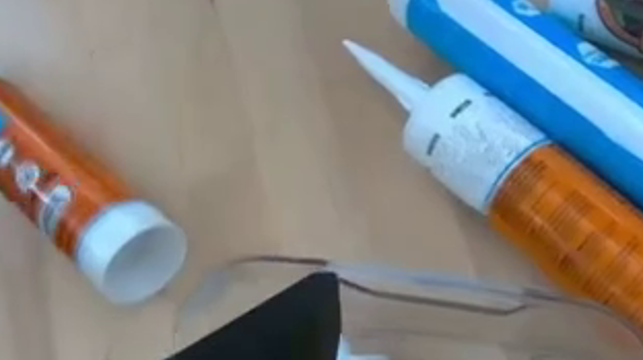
what depth is the spot at pixel <19, 5> at
[centimeters] Leave out the unit.
Answer:
51.1
Say how far the spot at pixel <384, 239> is from the spot at pixel <248, 151>. [centimeters] Leave out the unit.
Answer:
10.1
Which is nearer to us in this shot, the spot at pixel <143, 210> or the spot at pixel <46, 25>?
Answer:
spot at pixel <143, 210>
Depth to the spot at pixel <411, 23>, please. [centimeters] Leave out the unit.
Answer:
34.2
depth from camera for the spot at pixel <384, 239>
[centimeters] Leave out the unit.
Answer:
34.2
The spot at pixel <425, 138> is how far from the spot at pixel <19, 5> (centimeters)? Leave out the unit.
Answer:
34.0
For this image, determine the depth of the spot at pixel <248, 151>. [centimeters] Leave out the unit.
Answer:
39.5
